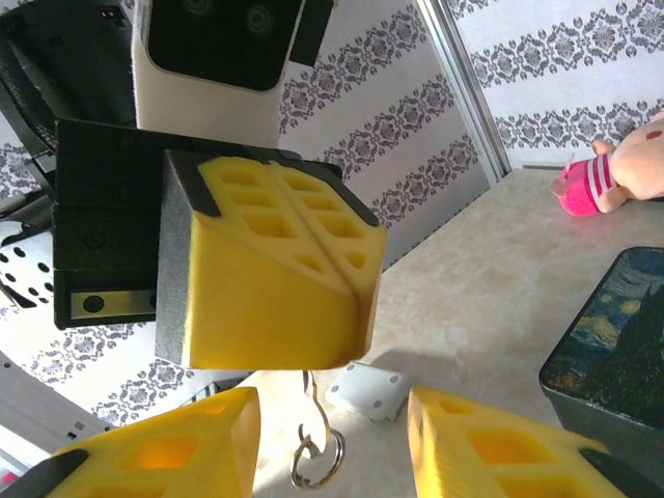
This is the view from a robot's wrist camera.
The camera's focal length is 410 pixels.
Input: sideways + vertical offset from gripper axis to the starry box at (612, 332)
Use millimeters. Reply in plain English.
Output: The sideways and vertical offset from the gripper's axis to the starry box at (612, 332) is 225mm to the right and 126mm down.
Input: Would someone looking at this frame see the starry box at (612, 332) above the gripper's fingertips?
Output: Yes.
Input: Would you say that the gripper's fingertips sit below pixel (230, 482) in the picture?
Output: No.
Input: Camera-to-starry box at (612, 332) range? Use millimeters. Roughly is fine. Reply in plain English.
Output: Measured from the camera, the starry box at (612, 332) is 324mm away.
